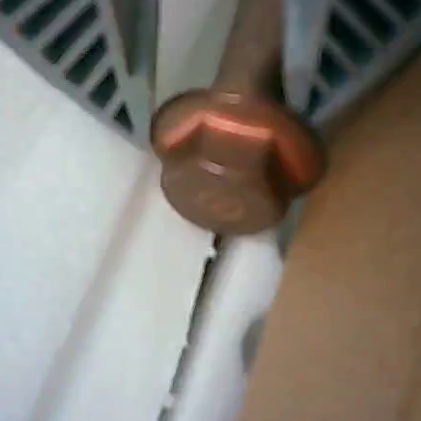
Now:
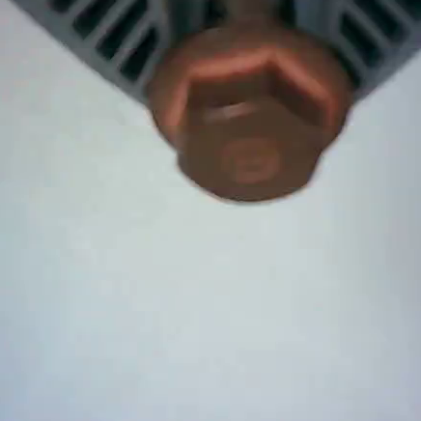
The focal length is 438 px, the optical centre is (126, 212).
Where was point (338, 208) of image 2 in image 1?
out of view
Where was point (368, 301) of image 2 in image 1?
out of view
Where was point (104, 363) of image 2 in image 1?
out of view
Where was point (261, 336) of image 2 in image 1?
out of view
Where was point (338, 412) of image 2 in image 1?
out of view
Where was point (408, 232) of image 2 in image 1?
out of view
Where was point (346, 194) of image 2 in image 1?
out of view
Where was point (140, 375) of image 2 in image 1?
out of view
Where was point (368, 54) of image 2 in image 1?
on the gripper
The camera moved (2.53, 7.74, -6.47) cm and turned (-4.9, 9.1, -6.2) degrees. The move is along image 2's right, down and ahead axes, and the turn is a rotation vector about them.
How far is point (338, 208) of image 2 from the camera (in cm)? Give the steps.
In image 1: out of view, so can't triangulate
Depth ≈ 20.0 cm
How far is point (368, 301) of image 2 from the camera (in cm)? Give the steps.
In image 1: out of view, so can't triangulate
Depth ≈ 21.8 cm
